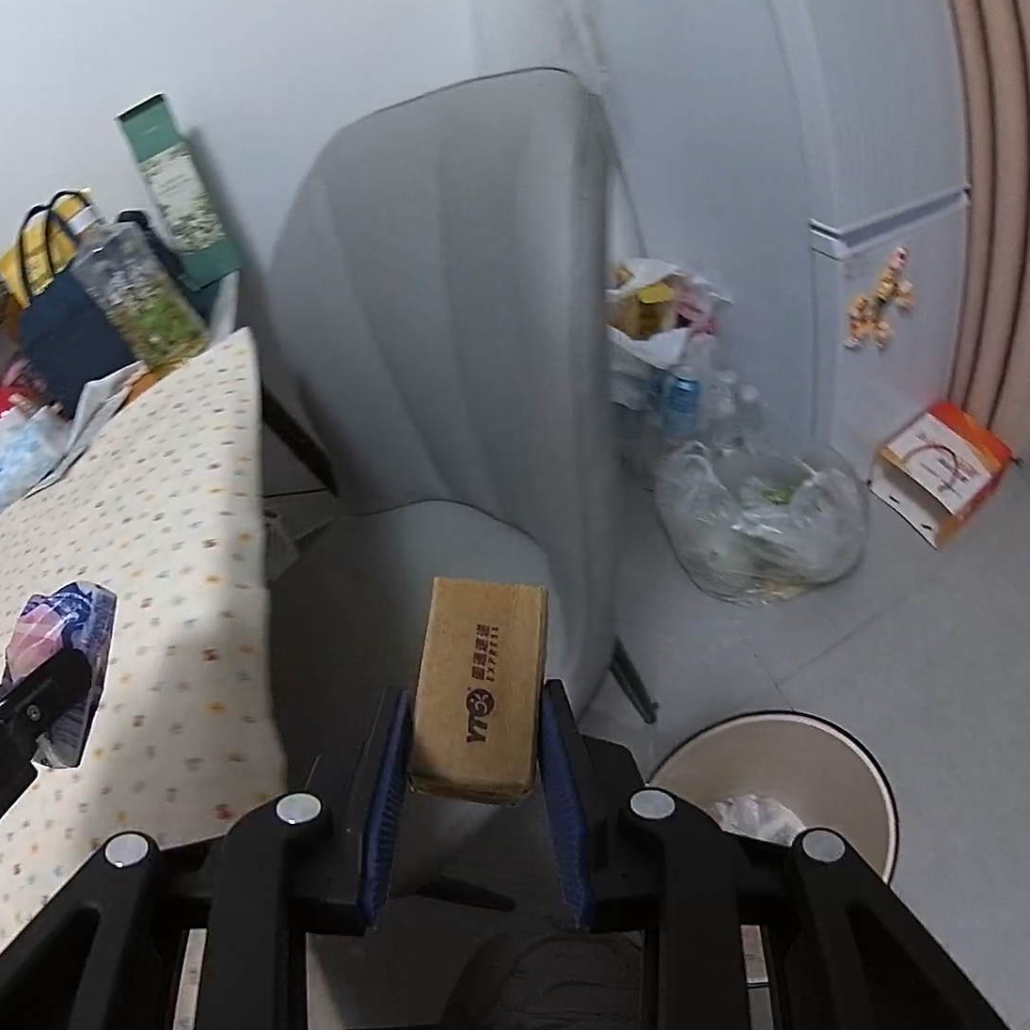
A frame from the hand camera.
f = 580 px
Would a robot that picked up the round beige trash bin @ 800,760 and carried it to the small brown cardboard box @ 486,633 need to move it farther from the camera or closer to the camera?
closer
The round beige trash bin @ 800,760 doesn't move. Which way, right or left, does the small brown cardboard box @ 486,633 need to travel in the image to reach it?
right
Is the small brown cardboard box @ 486,633 thinner than 2 inches in width? (Y/N)
Y
